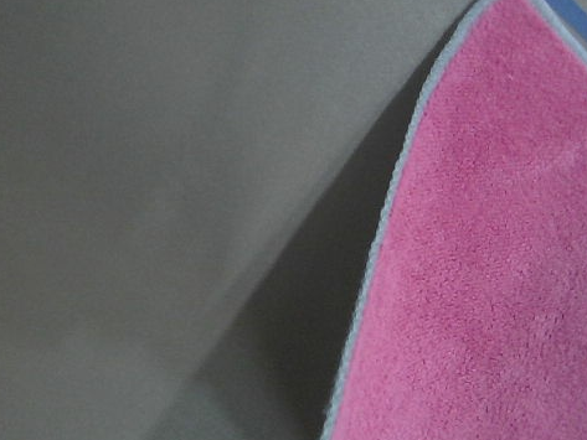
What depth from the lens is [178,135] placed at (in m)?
0.209

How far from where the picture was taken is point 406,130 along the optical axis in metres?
0.240

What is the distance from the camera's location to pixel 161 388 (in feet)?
0.686

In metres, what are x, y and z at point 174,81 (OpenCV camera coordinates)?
(-0.043, -0.050, 0.208)

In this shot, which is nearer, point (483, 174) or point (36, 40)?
point (36, 40)

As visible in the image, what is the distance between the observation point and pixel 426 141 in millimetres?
237

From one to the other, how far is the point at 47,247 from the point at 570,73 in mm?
225

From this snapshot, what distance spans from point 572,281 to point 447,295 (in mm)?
61

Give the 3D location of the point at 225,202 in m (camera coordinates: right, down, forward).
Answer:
(-0.026, -0.006, 0.216)

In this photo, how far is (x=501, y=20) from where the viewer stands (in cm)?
25.4

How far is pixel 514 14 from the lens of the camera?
256mm

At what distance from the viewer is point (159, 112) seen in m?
0.207

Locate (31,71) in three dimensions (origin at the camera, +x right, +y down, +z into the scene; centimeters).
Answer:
(-8.8, -5.0, 19.2)

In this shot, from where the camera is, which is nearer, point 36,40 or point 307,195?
point 36,40

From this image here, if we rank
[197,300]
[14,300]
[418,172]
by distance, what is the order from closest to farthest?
1. [14,300]
2. [197,300]
3. [418,172]

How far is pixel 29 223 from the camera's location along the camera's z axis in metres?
0.192

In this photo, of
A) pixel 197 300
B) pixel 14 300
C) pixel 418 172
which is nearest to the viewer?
pixel 14 300

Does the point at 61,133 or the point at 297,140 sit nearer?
the point at 61,133

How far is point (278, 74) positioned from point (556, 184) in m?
0.125

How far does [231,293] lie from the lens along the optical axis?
8.54 inches

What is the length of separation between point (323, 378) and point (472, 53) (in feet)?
0.485

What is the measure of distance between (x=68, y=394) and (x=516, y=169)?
0.195 metres

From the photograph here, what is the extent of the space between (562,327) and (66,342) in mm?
198
